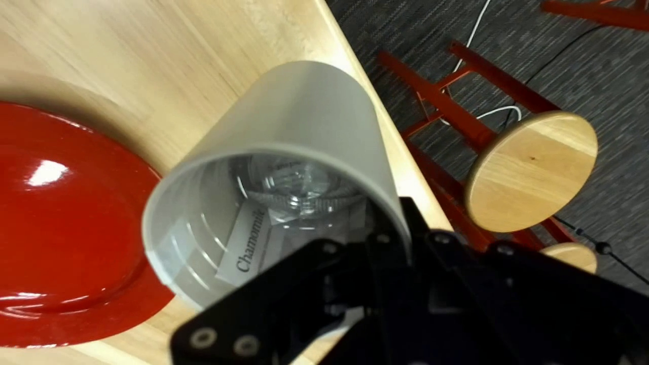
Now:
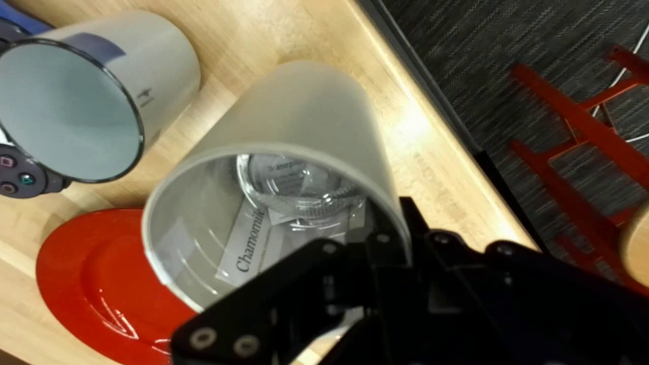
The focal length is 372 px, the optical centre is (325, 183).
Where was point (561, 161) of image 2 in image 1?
[417, 140]
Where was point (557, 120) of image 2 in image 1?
[413, 103]
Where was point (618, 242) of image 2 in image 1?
[463, 192]
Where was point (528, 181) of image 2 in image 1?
hidden
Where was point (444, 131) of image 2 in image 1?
[335, 29]
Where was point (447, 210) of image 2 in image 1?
hidden
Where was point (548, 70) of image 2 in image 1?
[405, 58]
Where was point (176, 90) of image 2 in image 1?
out of view
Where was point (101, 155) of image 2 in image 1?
out of view
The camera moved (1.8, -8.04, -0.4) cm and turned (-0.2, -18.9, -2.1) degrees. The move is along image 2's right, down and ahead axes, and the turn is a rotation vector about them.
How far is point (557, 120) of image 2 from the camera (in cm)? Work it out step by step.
Same point in image 1: (413, 103)
Lens distortion: small
Without the rotation = (413, 103) rotated by (0.2, 18.9, 2.1) degrees = (563, 96)
Shift in y = 96 − 120 = -24 px
Pixels from centre = 96 − 183 = -87 px
Depth = (focal length × move down − pixels from centre × move ahead) / shift = (372 × (-8.04) − (-87) × (-0.4)) / (-24) = (-2990.88 − 34.8) / (-24) = -3025.68 / (-24) = 126.1 cm
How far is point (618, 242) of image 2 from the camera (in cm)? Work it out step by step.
Same point in image 1: (463, 192)
Lens distortion: small
Without the rotation = (463, 192) rotated by (0.2, 18.9, 2.1) degrees = (628, 201)
Shift in y = 201 − 242 = -41 px
Pixels from centre = 201 − 183 = 18 px
Depth = (focal length × move down − pixels from centre × move ahead) / shift = (372 × (-8.04) − 18 × (-0.4)) / (-41) = (-2990.88 − (-7.2)) / (-41) = -2983.68 / (-41) = 72.8 cm
